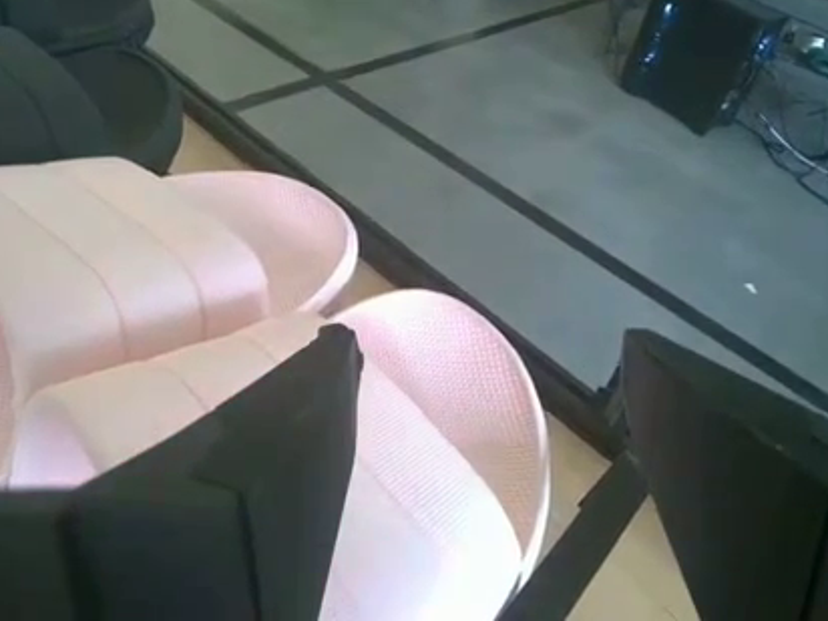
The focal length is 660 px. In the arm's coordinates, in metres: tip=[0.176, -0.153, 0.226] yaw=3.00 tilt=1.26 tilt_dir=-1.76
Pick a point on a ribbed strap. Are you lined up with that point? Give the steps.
Ribbed strap: pixel (119, 278)
Where the gripper would land if it went straight down: (443, 525)
Error right in the image: about -0.085 m
Error up in the image: about 0.050 m
Image right, in the arm's axes = (cos(yaw), sin(yaw)) = (cos(3.00), sin(3.00)) = (-0.990, 0.141)
Image up, in the arm's axes = (-sin(yaw), cos(yaw)) = (-0.141, -0.990)
Move = error right * image right + error up * image up = -0.085 * (-0.990, 0.141) + 0.050 * (-0.141, -0.990) = (0.077, -0.061) m
New position = tip + move = (0.176, -0.153) + (0.077, -0.061) = (0.253, -0.214) m
Distance to move = sqrt(0.077^2 + (-0.061)^2) = 0.098 m
Lined up (within 0.02 m)? 0.098 >= 0.02, so no
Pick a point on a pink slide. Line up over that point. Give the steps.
Pink slide: pixel (33, 276)
Where the gripper would land if it went straight down: (443, 525)
Error right in the image: about -0.102 m
Error up in the image: about 0.044 m
Image right, in the arm's axes = (cos(yaw), sin(yaw)) = (cos(3.00), sin(3.00)) = (-0.990, 0.141)
Image up, in the arm's axes = (-sin(yaw), cos(yaw)) = (-0.141, -0.990)
Move = error right * image right + error up * image up = -0.102 * (-0.990, 0.141) + 0.044 * (-0.141, -0.990) = (0.095, -0.058) m
New position = tip + move = (0.176, -0.153) + (0.095, -0.058) = (0.271, -0.211) m
Distance to move = sqrt(0.095^2 + (-0.058)^2) = 0.111 m
Lined up before moving (within 0.02 m)? 0.111 >= 0.02, so no
